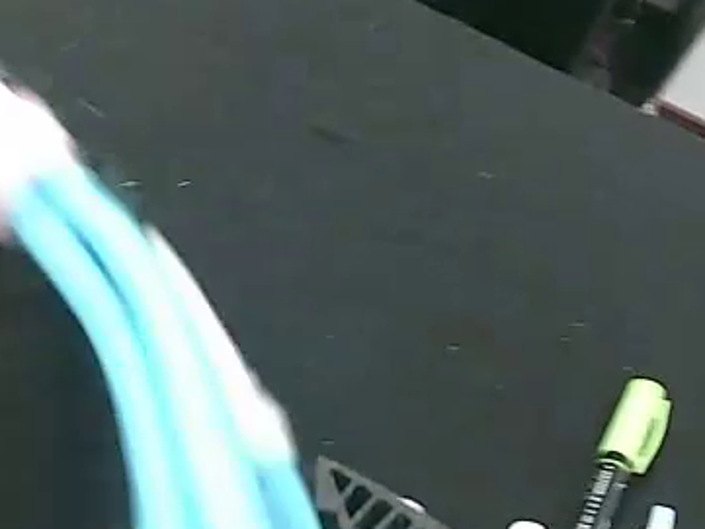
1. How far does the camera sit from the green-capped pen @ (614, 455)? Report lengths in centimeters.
28.8 cm.
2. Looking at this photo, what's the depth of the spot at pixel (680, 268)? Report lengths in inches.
14.1 in.
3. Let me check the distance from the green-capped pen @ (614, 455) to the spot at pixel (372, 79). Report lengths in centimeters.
19.4 cm.
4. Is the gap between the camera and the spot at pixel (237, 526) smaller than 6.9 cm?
No.
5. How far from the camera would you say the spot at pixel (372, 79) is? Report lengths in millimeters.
393 mm.
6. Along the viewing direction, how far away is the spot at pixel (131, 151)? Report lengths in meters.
0.335 m.
